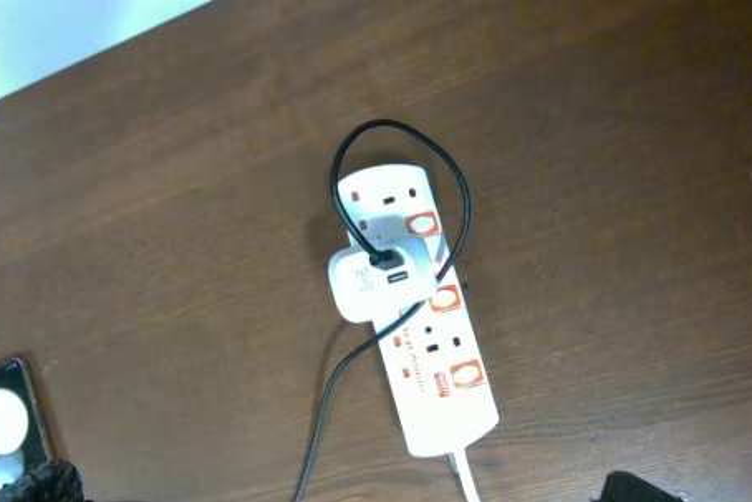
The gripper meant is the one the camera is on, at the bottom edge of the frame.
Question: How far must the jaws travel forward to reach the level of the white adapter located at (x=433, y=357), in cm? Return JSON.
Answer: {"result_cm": 24.9}

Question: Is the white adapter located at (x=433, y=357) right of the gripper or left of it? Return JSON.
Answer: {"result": "right"}

